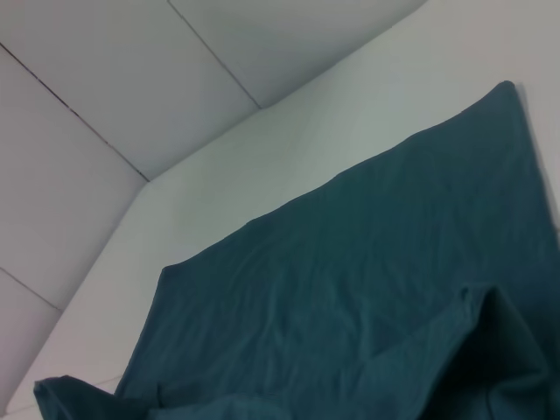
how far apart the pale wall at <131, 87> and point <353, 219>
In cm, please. 72.1 cm
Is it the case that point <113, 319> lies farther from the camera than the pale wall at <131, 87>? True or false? False
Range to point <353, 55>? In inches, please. 35.8 in
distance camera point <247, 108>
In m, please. 1.060 m
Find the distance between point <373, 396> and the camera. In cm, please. 37.8 cm
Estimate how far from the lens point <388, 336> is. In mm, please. 409 mm
